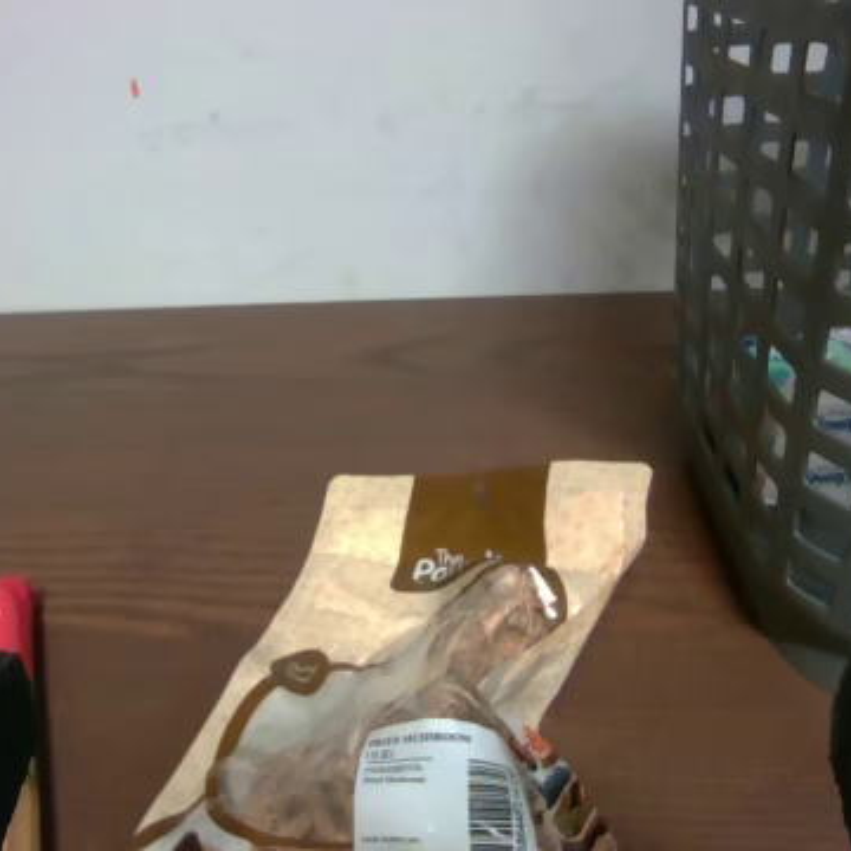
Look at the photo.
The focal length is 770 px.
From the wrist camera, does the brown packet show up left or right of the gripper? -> Right
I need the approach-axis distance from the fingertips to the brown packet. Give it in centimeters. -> 21.7 centimeters
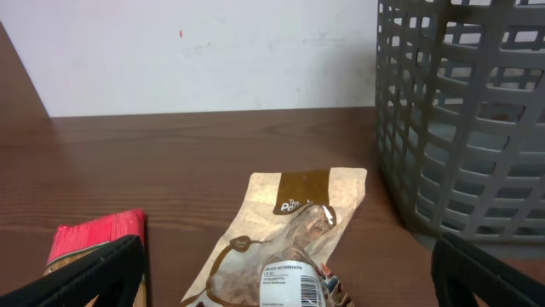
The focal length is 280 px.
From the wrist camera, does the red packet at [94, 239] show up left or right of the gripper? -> Left
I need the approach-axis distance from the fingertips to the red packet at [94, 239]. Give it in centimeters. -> 14.2 centimeters
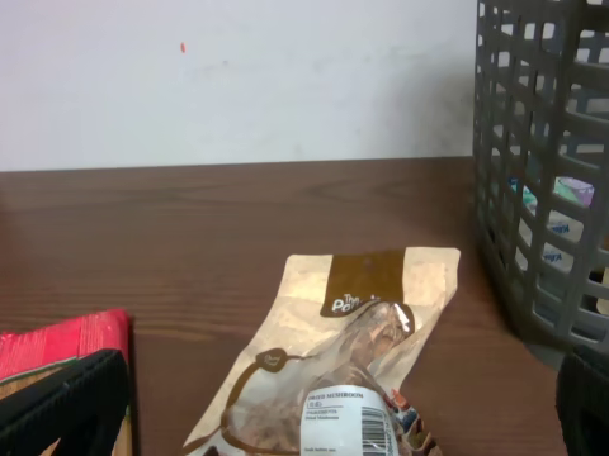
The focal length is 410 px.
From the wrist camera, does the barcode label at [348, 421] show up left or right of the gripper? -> Right
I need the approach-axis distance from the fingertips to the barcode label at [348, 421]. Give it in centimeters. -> 7.2 centimeters
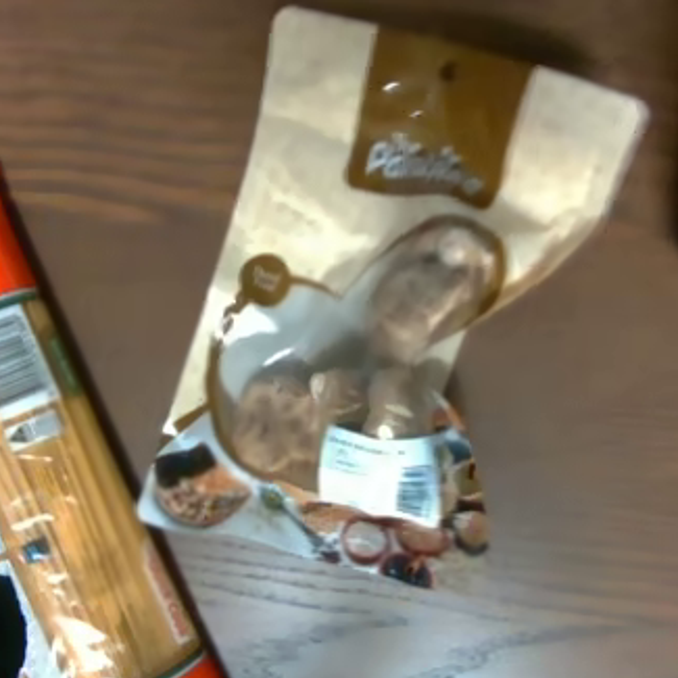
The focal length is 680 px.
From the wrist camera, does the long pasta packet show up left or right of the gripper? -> Left
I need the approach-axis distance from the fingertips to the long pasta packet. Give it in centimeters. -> 16.6 centimeters
